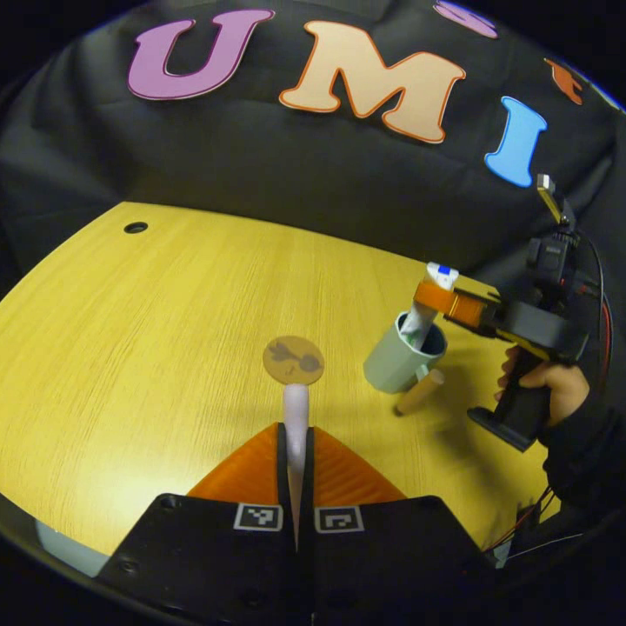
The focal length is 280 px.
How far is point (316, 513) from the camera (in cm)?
6.6
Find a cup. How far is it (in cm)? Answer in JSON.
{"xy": [398, 363], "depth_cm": 33.5}
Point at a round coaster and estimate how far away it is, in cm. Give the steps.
Pixel: (289, 357)
Edges: (262, 358), (323, 361)
Span in pixels = √((323 - 262)² + (361 - 358)²) = 61 px
Real span ≈ 8.5 cm
Distance = focal length × real span / span in pixels = 280 × 8.5 / 61 = 39.0 cm
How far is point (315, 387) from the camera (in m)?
0.35
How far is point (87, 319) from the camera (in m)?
0.32
